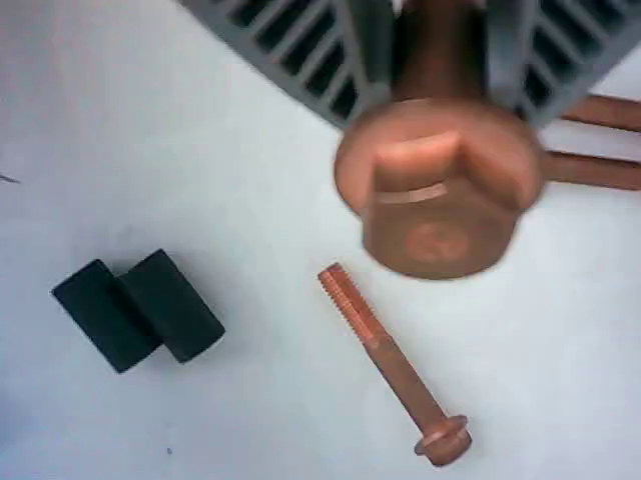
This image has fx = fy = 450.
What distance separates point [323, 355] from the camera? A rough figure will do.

30 cm from the camera.

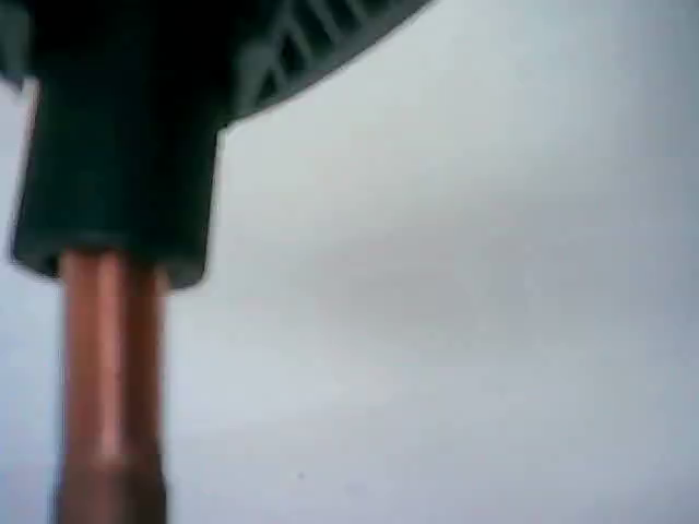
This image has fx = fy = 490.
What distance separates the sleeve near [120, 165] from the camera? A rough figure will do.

7 cm from the camera.

